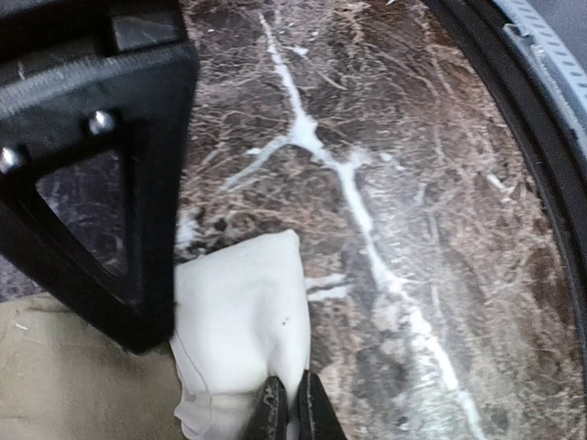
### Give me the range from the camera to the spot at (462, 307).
10.9 centimeters

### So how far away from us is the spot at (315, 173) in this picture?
13.0 centimeters

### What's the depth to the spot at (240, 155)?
13.5 centimeters

